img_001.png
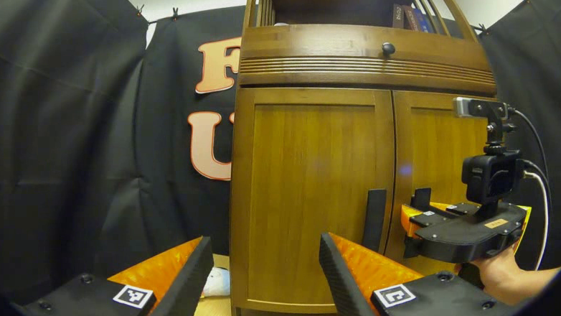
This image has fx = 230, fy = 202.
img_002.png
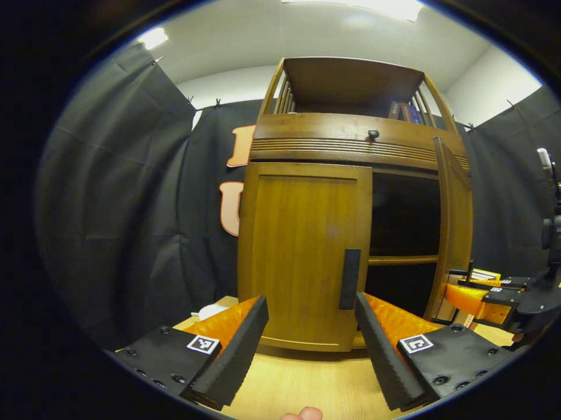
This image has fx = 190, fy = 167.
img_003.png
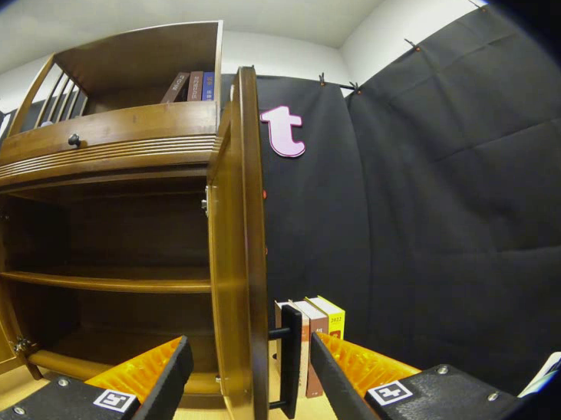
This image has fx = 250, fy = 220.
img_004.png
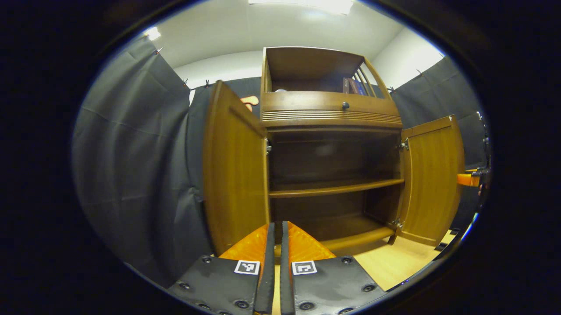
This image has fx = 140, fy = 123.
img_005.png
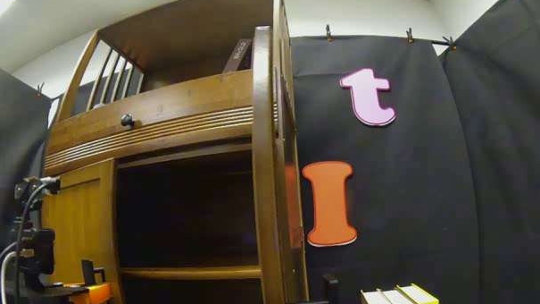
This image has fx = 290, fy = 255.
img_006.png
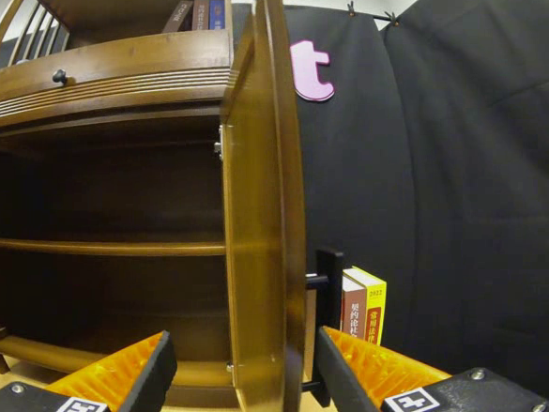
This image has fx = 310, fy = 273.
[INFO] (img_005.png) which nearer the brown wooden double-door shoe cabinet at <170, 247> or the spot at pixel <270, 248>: spot at pixel <270, 248>
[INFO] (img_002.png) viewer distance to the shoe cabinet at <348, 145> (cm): 38.1
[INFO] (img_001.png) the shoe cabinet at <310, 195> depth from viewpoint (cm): 39.5
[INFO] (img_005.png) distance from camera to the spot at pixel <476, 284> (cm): 72.9
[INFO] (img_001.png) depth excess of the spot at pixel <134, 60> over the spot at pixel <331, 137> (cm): 49.1
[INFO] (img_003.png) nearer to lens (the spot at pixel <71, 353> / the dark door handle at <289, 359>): dark door handle at <289, 359>
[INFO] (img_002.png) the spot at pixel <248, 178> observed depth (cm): 42.3
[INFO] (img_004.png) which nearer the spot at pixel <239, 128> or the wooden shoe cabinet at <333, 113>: spot at pixel <239, 128>
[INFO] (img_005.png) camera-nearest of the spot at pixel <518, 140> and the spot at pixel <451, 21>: spot at pixel <518, 140>
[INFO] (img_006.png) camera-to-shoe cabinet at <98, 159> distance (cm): 75.8
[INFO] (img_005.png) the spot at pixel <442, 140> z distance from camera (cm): 96.0
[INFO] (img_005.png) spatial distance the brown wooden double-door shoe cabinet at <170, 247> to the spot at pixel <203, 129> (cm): 54.0
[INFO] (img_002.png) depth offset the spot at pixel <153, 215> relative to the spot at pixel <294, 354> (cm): 43.1
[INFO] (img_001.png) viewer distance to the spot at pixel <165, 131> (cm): 97.8
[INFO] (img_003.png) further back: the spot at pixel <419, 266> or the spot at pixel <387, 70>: spot at pixel <387, 70>
